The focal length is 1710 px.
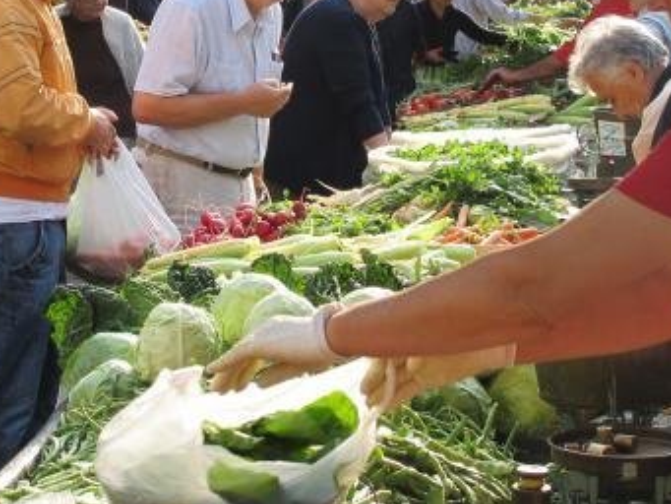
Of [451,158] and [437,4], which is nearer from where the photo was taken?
[451,158]

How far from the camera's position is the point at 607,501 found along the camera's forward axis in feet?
10.9

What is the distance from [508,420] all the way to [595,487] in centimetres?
112

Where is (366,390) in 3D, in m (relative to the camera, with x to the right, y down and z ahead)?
(0.05, 0.23, 2.87)

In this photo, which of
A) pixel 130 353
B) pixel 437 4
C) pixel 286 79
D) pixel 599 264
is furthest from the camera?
pixel 437 4

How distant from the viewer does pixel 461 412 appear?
4.34 metres

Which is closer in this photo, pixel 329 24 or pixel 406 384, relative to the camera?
pixel 406 384

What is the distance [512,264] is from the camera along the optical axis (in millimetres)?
2287

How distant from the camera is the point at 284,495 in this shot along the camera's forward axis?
3.31m

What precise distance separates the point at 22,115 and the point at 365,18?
10.3 feet

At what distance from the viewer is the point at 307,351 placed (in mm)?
2657

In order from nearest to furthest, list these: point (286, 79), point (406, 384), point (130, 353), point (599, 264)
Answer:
point (599, 264), point (406, 384), point (130, 353), point (286, 79)

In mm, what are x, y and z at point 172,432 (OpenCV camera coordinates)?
(-322, 354, 3394)

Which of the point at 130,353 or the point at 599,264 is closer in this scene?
the point at 599,264

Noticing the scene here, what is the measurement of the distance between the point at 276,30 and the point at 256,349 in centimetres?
439

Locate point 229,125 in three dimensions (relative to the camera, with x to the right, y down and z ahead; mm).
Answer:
(-435, -519, 6975)

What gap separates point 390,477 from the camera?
3.79 m

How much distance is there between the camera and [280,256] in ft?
17.8

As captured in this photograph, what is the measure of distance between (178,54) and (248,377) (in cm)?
386

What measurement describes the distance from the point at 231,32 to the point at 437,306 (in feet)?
14.7

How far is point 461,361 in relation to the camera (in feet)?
9.41

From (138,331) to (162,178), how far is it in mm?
1904

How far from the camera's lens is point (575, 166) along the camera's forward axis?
8.74 m
